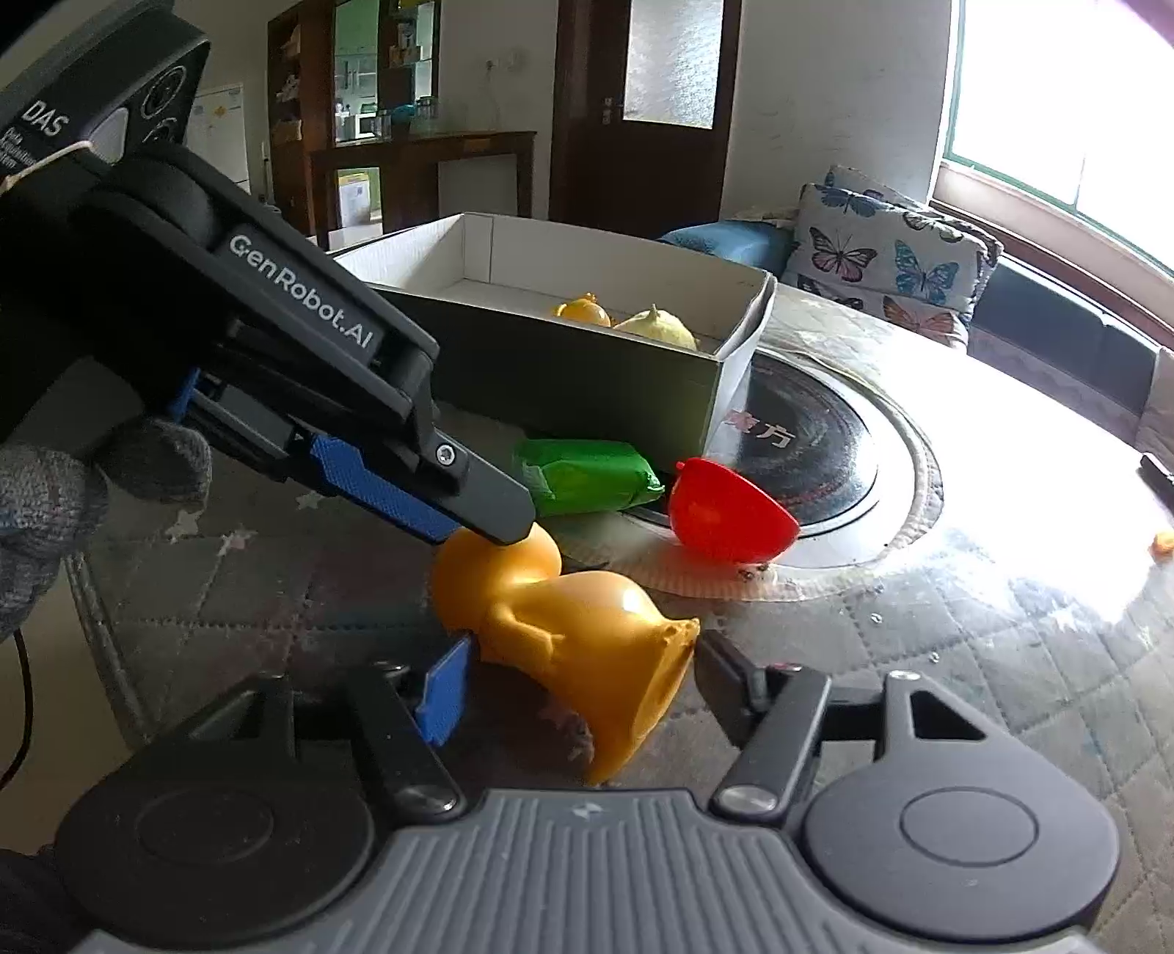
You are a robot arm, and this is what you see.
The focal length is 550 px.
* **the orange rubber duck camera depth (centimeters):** 13.3
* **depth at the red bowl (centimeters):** 22.7
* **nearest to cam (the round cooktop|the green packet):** green packet
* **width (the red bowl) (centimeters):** 5.6
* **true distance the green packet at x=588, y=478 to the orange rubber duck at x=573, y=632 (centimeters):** 11.4
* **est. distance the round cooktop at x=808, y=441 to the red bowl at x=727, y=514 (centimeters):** 13.9
